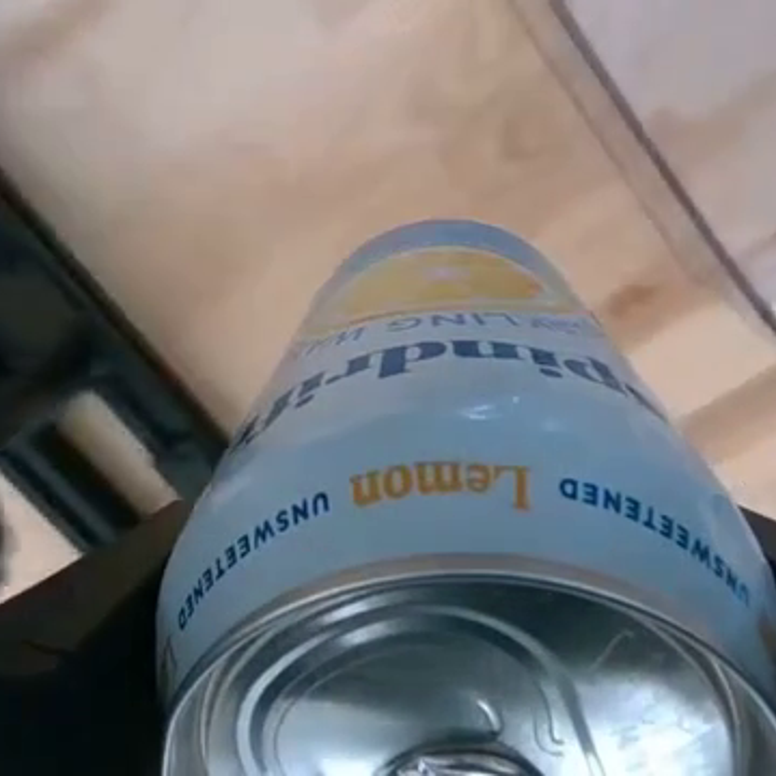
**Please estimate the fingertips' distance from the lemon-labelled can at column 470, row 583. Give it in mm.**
55 mm.

